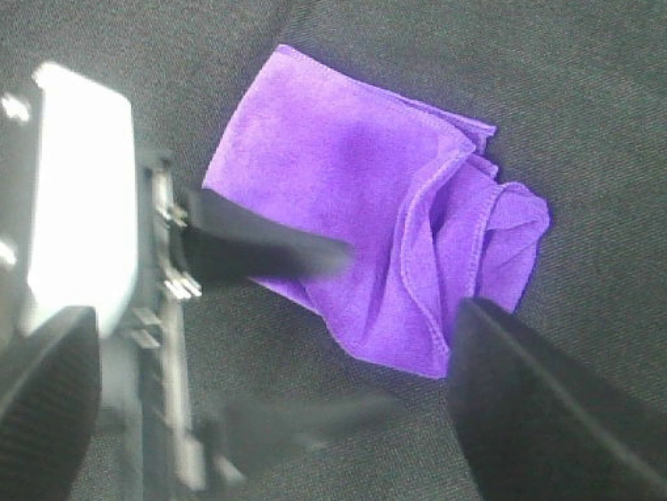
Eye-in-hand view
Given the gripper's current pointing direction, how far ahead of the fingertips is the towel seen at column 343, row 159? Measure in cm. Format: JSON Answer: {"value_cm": 25.4}
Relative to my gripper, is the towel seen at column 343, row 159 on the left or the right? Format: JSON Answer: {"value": "right"}
